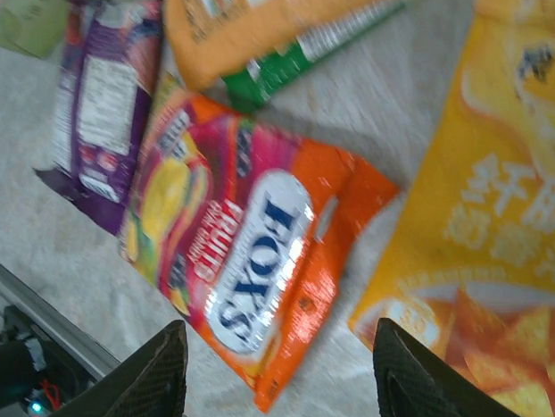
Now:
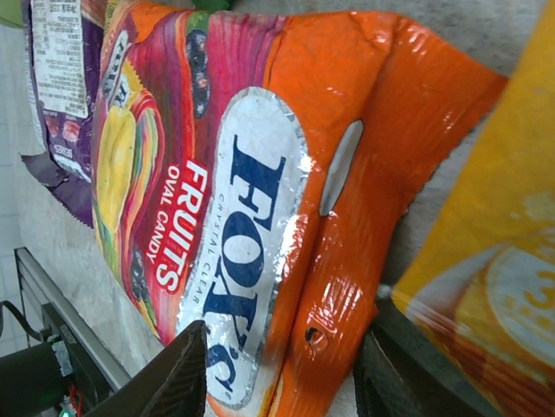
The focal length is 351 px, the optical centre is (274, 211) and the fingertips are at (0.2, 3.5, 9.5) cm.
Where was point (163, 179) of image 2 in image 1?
[208, 210]
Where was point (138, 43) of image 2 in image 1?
[199, 125]
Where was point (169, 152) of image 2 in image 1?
[215, 194]
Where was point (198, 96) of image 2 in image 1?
[241, 166]
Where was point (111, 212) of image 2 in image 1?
[156, 227]
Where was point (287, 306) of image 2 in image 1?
[291, 289]
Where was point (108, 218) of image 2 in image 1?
[152, 231]
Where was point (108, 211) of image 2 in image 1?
[154, 226]
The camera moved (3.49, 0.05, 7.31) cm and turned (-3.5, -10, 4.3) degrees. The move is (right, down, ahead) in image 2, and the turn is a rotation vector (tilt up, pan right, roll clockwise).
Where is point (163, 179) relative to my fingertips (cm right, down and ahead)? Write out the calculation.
Same point in image 1: (208, 210)
Lens distortion: small
With the camera's turn undone = (208, 210) rotated by (3.5, 10, -4.3) degrees = (269, 191)
Shift in x = 269 - 163 = 106 px
Pixels from centre = 269 - 274 = -5 px
Depth = (focal length × move right - pixels from centre × move ahead) / shift = (351 × 3.49 - (-5) × 7.31) / 106 = (1224.99 - (-36.55)) / 106 = 1261.54 / 106 = 11.9 cm
Right of the camera = (x - centre x) × depth / focal length = (163 - 274) × 11.9 / 351 = -3.8 cm
Down from the camera = (y - centre y) × depth / focal length = (179 - 211) × 11.9 / 351 = -1.1 cm
Offset = (right, down, depth) - fingertips = (-3.8, -1.1, 11.9) - (0.2, 3.5, 9.5) = (-4.0, -4.6, 2.4) cm
Would closing now pinch that exact spot? no
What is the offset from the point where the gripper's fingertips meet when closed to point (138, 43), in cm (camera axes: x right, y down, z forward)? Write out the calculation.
Same point in image 1: (199, 125)
Lens distortion: small
With the camera's turn undone = (199, 125) rotated by (3.5, 10, -4.3) degrees = (254, 108)
Shift in x = 254 - 138 = 116 px
Pixels from centre = 254 - 274 = -20 px
Depth = (focal length × move right - pixels from centre × move ahead) / shift = (351 × 3.49 - (-20) × 7.31) / 116 = (1224.99 - (-146.2)) / 116 = 1371.19 / 116 = 11.8 cm
Right of the camera = (x - centre x) × depth / focal length = (138 - 274) × 11.8 / 351 = -4.6 cm
Down from the camera = (y - centre y) × depth / focal length = (43 - 211) × 11.8 / 351 = -5.6 cm
Offset = (right, down, depth) - fingertips = (-4.6, -5.6, 11.8) - (0.2, 3.5, 9.5) = (-4.8, -9.1, 2.3) cm
Would closing now pinch that exact spot? no
